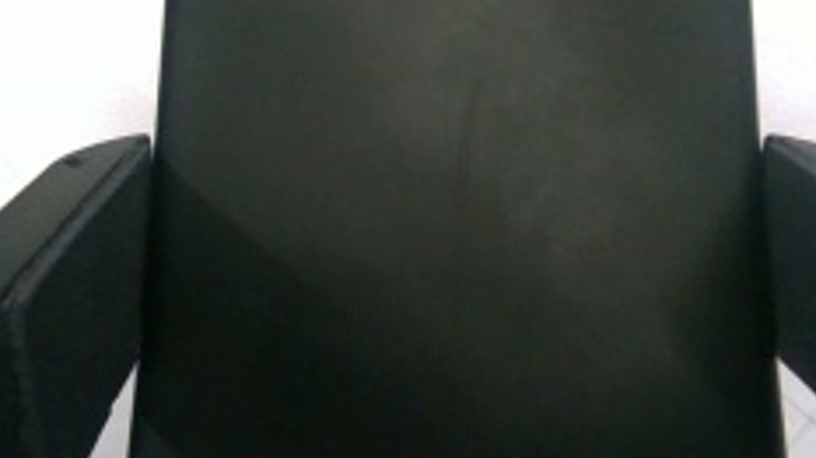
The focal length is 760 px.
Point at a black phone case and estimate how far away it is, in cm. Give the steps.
Position in the image: (457, 372)
Edges: (159, 143), (758, 143)
Size in the image = 758 − 159 = 599 px
Actual size ≈ 6.5 cm
Distance from the camera = focal length × actual size ÷ size in the image = 760 × 6.5 ÷ 599 = 8.2 cm
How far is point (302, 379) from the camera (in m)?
0.08
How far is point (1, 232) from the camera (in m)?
0.07
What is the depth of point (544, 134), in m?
0.08
